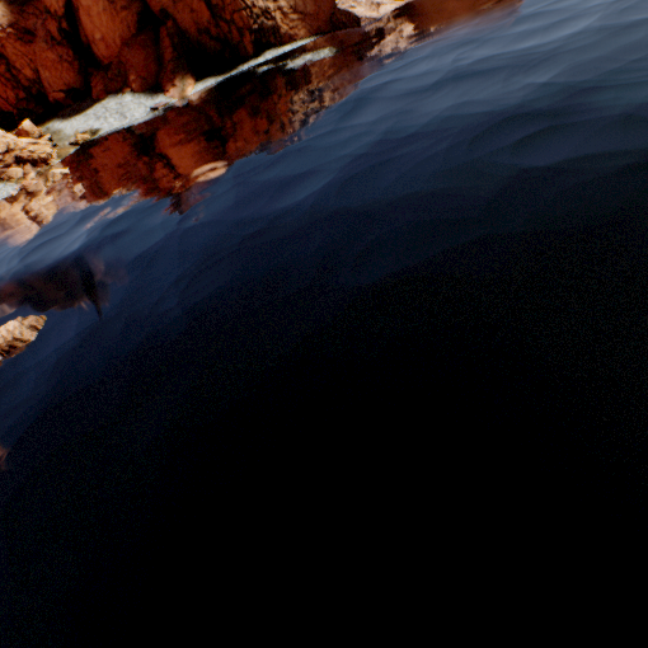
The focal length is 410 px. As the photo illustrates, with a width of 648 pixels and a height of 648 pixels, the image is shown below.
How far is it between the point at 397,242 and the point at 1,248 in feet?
96.2

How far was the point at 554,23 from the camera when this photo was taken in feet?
83.3

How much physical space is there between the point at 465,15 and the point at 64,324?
38292 mm

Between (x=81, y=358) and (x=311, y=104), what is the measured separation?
23948mm

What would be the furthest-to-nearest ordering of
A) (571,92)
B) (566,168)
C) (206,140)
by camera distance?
(206,140) > (571,92) > (566,168)

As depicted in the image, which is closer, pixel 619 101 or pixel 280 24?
pixel 619 101

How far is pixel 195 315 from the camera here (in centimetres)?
1496

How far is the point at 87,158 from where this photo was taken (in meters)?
41.8

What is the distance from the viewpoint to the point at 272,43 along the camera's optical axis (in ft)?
167

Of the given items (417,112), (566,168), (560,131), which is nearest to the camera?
(566,168)

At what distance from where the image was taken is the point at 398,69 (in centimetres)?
2907

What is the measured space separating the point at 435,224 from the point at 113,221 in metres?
20.3

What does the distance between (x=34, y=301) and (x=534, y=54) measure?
30.0m

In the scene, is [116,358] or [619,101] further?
[619,101]

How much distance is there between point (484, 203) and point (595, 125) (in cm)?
604

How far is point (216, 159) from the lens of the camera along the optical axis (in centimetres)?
2753

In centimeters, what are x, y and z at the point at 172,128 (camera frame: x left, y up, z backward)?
(1445, 1862, -3891)

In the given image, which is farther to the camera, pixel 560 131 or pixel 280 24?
pixel 280 24

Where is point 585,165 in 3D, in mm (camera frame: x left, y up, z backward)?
(-8972, 5433, -13816)

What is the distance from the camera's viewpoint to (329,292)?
43.9 ft

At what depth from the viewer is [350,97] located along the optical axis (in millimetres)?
27893

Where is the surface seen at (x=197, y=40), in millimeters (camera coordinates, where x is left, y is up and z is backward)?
(15998, 36052, -51688)

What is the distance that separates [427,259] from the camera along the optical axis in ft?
42.4
